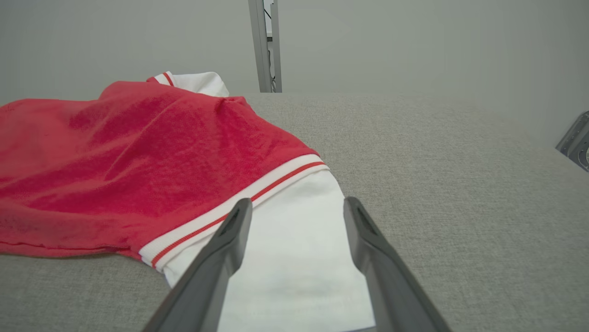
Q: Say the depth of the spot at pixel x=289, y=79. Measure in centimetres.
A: Approximately 66.4cm.
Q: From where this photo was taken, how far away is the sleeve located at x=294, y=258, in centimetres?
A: Approximately 14.0cm.
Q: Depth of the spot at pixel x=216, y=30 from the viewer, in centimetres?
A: Approximately 57.7cm.
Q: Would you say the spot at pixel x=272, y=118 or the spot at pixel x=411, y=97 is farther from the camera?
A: The spot at pixel x=411, y=97.
